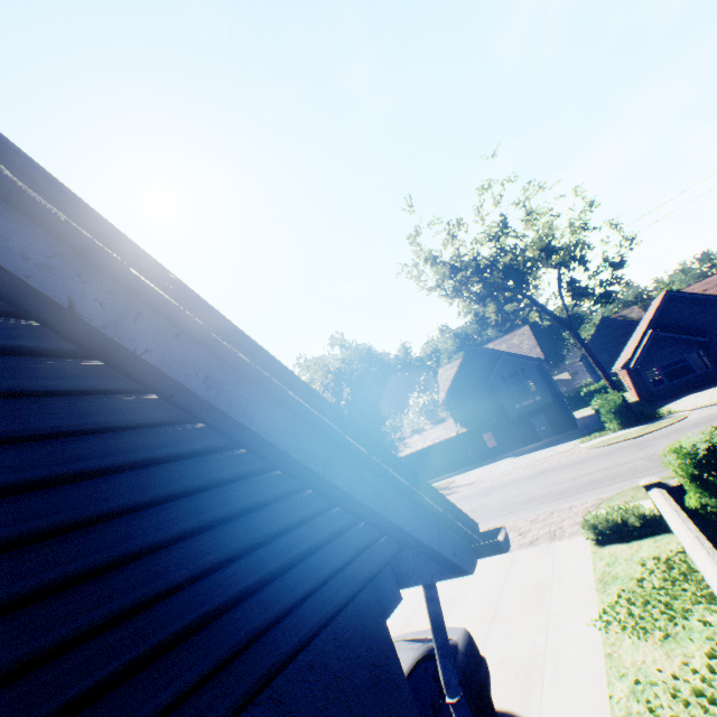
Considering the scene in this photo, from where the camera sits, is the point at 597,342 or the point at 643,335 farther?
the point at 597,342

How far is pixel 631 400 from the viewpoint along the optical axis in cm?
3650

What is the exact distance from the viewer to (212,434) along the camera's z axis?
175 centimetres

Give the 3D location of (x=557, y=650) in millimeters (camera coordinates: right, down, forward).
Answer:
(3480, 5107, 6273)

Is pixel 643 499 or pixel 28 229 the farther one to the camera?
pixel 643 499

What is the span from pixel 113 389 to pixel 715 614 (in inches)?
346

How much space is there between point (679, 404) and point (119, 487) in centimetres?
3175

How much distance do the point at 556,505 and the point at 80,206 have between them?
16.5m

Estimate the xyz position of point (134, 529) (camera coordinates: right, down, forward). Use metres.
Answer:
(-0.82, 0.62, 1.31)

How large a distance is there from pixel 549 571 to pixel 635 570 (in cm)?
197

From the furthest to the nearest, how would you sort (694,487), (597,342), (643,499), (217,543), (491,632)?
(597,342) → (643,499) → (694,487) → (491,632) → (217,543)

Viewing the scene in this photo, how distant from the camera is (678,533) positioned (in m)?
6.81

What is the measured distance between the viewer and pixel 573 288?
1054 inches

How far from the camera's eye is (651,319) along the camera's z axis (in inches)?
1176

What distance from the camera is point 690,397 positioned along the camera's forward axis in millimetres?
25000

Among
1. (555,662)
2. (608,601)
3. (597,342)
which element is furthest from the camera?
(597,342)

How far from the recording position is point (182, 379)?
128 centimetres

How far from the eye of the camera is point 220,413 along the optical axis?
1.37 metres

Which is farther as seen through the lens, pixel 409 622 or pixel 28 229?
pixel 409 622

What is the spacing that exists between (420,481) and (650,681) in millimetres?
5867

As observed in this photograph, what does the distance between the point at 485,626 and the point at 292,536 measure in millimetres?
8371

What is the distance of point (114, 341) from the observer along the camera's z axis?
115 centimetres

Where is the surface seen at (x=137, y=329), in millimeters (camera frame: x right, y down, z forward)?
(-756, -98, 1225)
